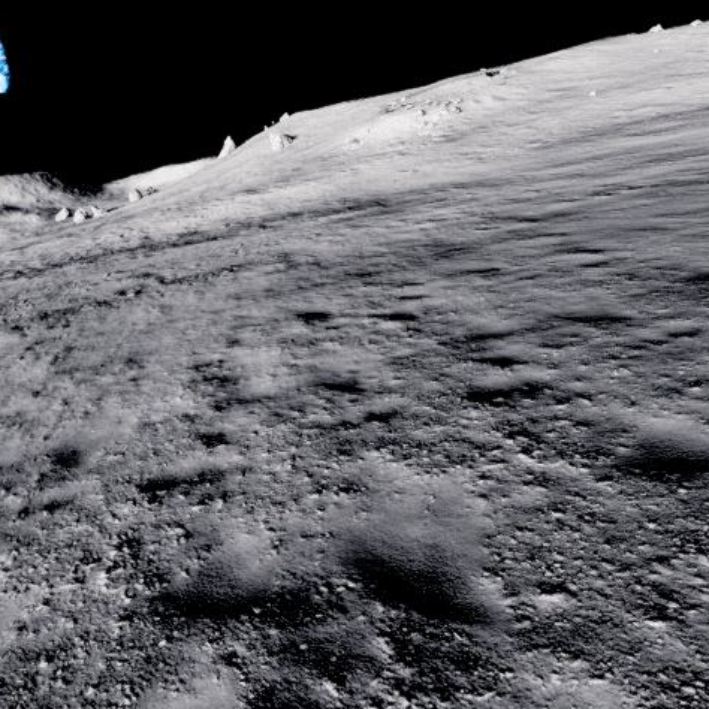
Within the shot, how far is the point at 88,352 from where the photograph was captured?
12.0 m

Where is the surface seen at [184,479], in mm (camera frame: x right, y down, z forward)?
(-2034, 1501, 5575)

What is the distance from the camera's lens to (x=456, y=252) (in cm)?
1378

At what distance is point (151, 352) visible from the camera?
1092 cm

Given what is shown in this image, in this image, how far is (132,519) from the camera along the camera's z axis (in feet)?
16.4

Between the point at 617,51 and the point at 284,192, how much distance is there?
43256mm

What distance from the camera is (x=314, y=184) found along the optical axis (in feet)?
140

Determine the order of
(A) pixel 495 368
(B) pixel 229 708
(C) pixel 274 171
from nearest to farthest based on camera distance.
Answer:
(B) pixel 229 708
(A) pixel 495 368
(C) pixel 274 171

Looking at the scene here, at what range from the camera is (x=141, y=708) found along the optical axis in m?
2.89

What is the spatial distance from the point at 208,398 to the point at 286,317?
3830mm

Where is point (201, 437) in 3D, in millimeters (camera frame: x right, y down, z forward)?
(-2147, 1171, 6559)

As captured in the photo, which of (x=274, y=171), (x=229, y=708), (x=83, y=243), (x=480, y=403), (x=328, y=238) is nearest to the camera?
(x=229, y=708)

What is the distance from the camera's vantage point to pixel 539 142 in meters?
35.8

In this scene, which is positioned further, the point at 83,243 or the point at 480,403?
the point at 83,243

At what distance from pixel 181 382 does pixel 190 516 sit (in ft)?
14.4

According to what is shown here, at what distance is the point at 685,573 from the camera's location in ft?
9.84

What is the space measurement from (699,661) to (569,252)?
10242 millimetres

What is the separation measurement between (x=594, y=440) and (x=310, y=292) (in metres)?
9.41

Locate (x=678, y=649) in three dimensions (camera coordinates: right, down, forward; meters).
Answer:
(1.76, 1.61, 2.55)

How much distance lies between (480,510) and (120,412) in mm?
6537

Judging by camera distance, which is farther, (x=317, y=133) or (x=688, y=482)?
(x=317, y=133)

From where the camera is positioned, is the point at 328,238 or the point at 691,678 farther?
the point at 328,238

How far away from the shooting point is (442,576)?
11.2 feet
